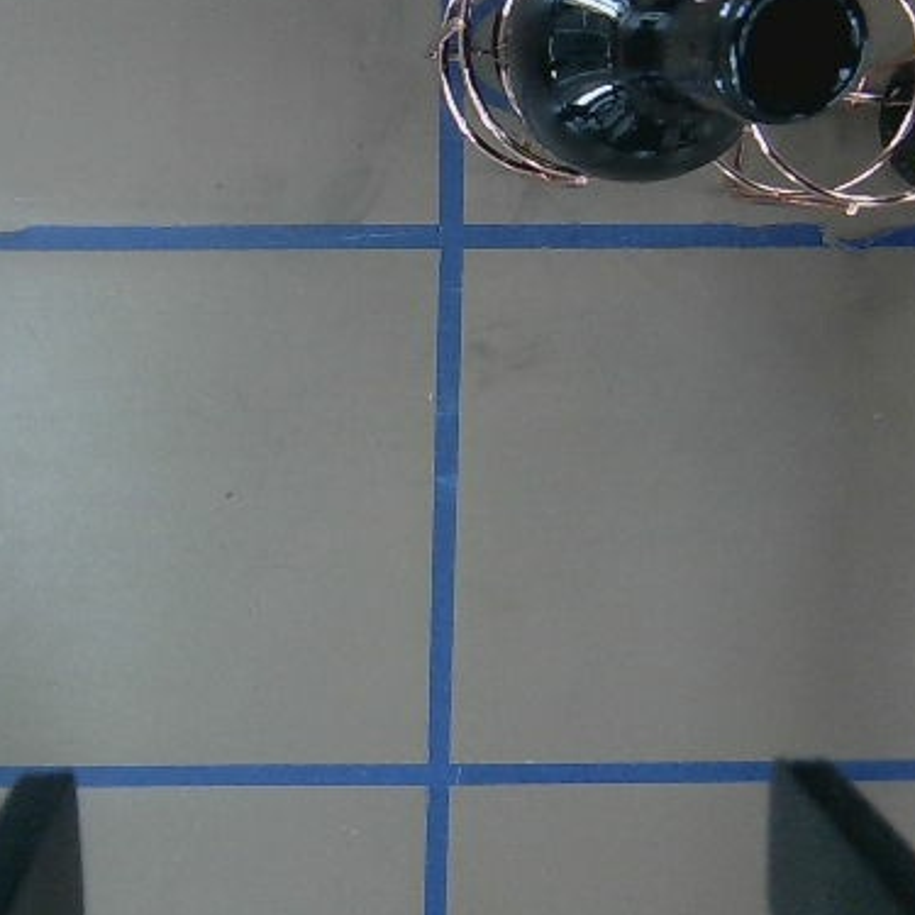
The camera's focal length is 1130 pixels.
The lateral offset of the bottle at (650, 42) from the gripper fingertips is 6.0 cm to the right.
Projected onto the approach axis, the distance from the fingertips to the bottle at (650, 42) comes to 10.9 cm.
In the camera picture, the jaws need to travel toward the bottle at (650, 42) by going up.
